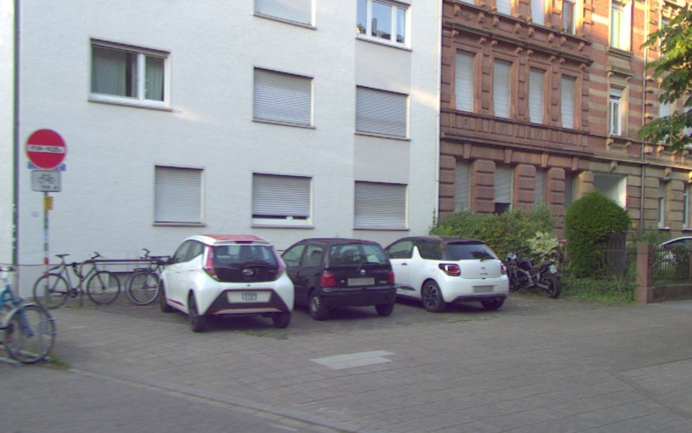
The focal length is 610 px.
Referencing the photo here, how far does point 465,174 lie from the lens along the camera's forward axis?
21968 mm

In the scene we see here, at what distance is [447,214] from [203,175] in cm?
808

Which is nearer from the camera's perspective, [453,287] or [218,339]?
[218,339]

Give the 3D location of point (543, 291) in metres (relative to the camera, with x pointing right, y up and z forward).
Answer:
(4.84, -1.80, 15.64)

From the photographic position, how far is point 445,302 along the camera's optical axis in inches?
523

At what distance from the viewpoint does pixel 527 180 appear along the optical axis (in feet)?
77.3

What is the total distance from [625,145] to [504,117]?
804cm

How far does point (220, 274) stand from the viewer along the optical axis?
9.19m

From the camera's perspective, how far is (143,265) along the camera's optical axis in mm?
12549

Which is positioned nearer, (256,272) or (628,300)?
(256,272)

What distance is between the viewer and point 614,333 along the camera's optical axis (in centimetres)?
1010

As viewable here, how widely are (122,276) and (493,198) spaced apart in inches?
589

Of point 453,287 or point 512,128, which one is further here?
point 512,128

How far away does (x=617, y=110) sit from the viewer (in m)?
27.5

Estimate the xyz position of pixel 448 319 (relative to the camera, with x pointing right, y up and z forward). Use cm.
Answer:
(177, -173, 1092)

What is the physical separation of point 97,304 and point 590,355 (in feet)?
28.5

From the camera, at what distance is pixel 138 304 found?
1161 centimetres

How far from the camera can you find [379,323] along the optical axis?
400 inches

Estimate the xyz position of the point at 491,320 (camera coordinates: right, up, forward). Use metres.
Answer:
(2.52, -1.75, 10.98)

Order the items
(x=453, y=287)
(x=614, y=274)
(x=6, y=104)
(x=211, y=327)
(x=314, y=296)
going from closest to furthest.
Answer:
(x=211, y=327) < (x=314, y=296) < (x=453, y=287) < (x=6, y=104) < (x=614, y=274)

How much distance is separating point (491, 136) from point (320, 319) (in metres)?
13.5

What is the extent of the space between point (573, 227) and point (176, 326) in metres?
11.0

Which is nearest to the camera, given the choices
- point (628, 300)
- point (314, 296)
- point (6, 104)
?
point (314, 296)
